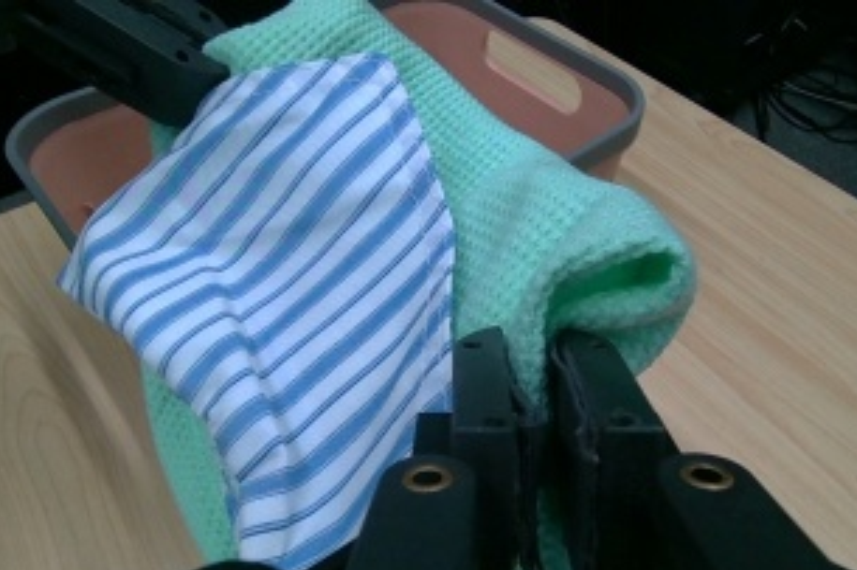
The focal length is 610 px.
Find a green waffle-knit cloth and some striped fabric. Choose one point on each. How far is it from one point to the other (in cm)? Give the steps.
Green waffle-knit cloth: pixel (574, 259), depth ≈ 10.0 cm
Striped fabric: pixel (259, 262), depth ≈ 15.3 cm
Difference across the image ≈ 7.0 cm
Depth difference = 15.3 - 10.0 = 5.3 cm
Straight-line distance = √(difference across the image² + depth difference²) = √(7.0² + 5.3²) = 8.8 cm
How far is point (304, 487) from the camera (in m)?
0.12
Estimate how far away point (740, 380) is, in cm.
31.6
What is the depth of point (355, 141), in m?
0.15
